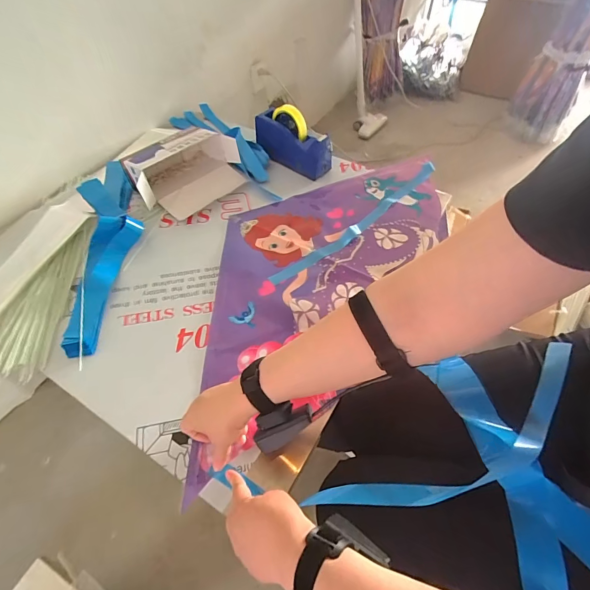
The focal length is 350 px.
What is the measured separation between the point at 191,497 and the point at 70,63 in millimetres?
851

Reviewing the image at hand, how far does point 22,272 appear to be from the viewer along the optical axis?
64.0cm

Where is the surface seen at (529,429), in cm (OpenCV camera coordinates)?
(27.3, 15.7, 41.0)

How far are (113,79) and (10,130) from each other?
0.275m

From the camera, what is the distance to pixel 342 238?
28.61 inches

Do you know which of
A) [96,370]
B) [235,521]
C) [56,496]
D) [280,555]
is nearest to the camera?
[280,555]

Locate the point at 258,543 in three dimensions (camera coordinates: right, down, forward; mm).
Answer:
(-35, 239, 338)

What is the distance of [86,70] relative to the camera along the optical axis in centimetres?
75.4

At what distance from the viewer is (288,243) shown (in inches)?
28.39

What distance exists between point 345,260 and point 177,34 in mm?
707

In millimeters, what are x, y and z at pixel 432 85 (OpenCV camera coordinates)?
(743, -1133, 1890)

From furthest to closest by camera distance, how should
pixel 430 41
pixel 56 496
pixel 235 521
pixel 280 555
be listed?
pixel 430 41 > pixel 56 496 > pixel 235 521 > pixel 280 555

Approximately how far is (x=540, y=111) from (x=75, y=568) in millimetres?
2322

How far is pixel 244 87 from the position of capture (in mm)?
1217

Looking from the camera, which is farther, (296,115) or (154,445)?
(296,115)

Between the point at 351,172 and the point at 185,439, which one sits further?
the point at 351,172

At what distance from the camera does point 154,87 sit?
0.978 metres

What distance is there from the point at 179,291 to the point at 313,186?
409 mm

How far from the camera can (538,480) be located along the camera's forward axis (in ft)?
1.218

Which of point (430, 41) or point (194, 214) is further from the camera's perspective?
point (430, 41)

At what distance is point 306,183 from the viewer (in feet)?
2.777

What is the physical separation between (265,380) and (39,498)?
2.695ft

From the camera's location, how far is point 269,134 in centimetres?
83.6
